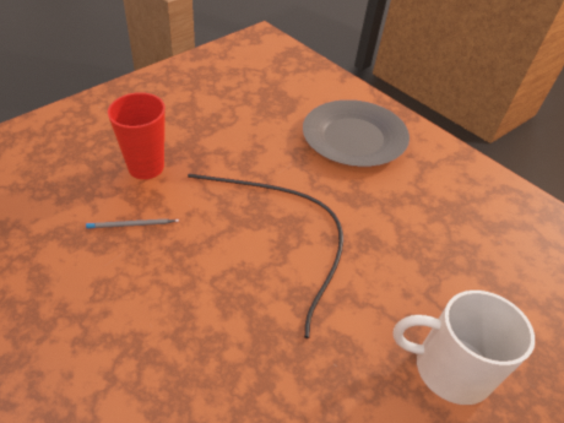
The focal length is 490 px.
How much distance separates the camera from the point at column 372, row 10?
about 2146mm
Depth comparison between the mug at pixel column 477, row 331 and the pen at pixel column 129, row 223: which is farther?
the pen
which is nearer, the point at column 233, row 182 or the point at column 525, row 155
the point at column 233, row 182
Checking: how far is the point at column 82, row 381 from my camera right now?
about 517mm
